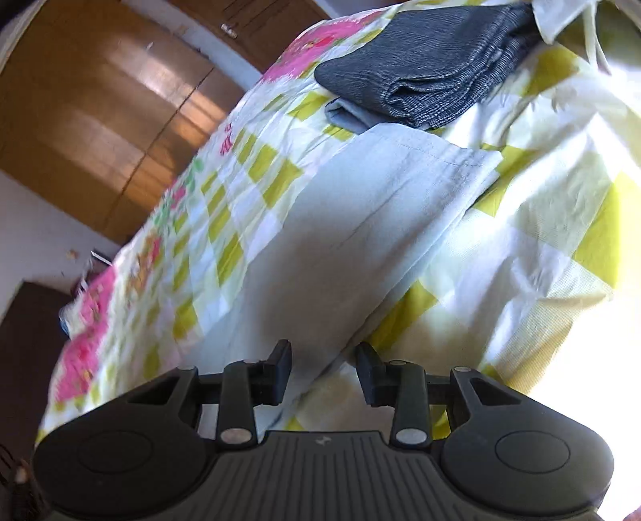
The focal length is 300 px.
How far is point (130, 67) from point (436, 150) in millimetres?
2473

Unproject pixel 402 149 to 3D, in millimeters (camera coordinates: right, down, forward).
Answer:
(53, -85, 180)

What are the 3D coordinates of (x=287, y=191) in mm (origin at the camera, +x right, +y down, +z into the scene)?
(-39, -95, 317)

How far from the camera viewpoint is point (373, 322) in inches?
6.13

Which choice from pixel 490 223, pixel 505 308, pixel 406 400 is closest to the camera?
pixel 406 400

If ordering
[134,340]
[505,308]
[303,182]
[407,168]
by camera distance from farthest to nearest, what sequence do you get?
[134,340] > [303,182] > [407,168] > [505,308]

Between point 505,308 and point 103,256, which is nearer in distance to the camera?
point 505,308

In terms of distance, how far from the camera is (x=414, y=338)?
0.153m

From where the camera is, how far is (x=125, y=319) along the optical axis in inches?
27.41

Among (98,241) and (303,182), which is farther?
(98,241)

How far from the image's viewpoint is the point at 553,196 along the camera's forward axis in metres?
0.111

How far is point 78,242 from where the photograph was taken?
1823 millimetres

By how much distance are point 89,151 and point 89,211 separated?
52.6cm

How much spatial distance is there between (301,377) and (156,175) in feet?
8.096

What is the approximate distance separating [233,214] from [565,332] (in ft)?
1.346

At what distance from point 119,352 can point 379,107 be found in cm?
76.5

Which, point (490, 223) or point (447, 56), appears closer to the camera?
point (490, 223)

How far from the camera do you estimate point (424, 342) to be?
0.485 ft

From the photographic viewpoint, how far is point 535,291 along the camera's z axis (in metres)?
0.108

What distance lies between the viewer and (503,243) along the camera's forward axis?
0.132 metres

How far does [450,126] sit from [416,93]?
0.041m

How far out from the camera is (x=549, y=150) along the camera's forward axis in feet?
0.388

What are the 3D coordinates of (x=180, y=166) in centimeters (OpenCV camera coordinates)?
(-114.0, -89.7, 209.1)
